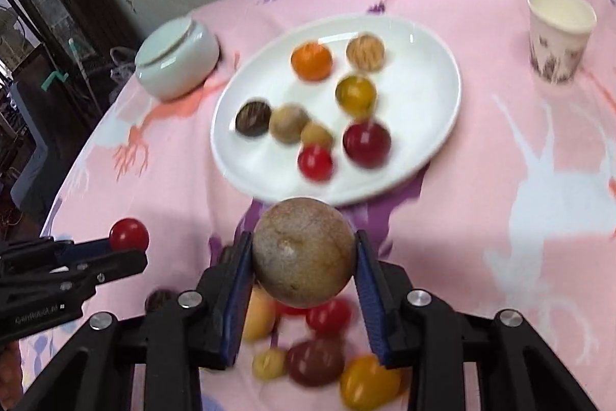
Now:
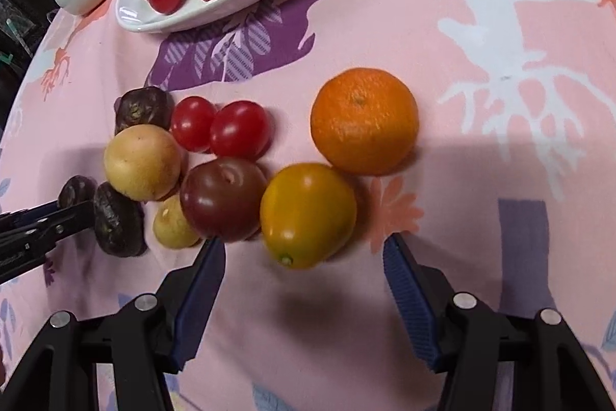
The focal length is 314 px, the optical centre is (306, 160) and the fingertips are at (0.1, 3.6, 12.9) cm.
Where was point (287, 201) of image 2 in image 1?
[359, 378]
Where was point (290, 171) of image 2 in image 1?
[366, 363]
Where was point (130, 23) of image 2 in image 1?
[225, 165]
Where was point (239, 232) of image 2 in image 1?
[318, 385]
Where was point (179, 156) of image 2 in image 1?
[275, 314]
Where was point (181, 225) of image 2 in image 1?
[276, 371]
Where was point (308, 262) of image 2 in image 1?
[366, 410]
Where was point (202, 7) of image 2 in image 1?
[301, 187]
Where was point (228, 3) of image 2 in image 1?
[326, 194]
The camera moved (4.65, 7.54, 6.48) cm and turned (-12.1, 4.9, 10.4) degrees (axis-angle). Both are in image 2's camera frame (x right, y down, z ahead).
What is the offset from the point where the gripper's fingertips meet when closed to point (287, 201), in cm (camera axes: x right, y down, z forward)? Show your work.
Same point in image 1: (359, 378)
Lens distortion: too large to triangulate
Depth by eye ≈ 11.2 cm
Right of the camera = (x - centre x) * depth / focal length = (287 - 306) * 11.2 / 314 = -0.7 cm
Down from the camera = (y - centre y) * depth / focal length = (201 - 160) * 11.2 / 314 = 1.5 cm
From the fingertips = (right, down, depth) - fingertips = (-0.7, 1.5, 11.2) - (0.1, 3.6, 12.9) = (-0.8, -2.1, -1.7) cm
If I closed now, would that point be between the fingertips? no
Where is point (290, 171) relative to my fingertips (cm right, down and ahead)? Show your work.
Same point in image 1: (366, 363)
Lens distortion: too large to triangulate
Depth by eye ≈ 11.9 cm
Right of the camera = (x - centre x) * depth / focal length = (290 - 306) * 11.9 / 314 = -0.6 cm
Down from the camera = (y - centre y) * depth / focal length = (171 - 160) * 11.9 / 314 = 0.4 cm
From the fingertips = (right, down, depth) - fingertips = (-0.6, 0.4, 11.9) - (0.1, 3.6, 12.9) = (-0.7, -3.2, -1.0) cm
If I closed now, would that point be between the fingertips? no
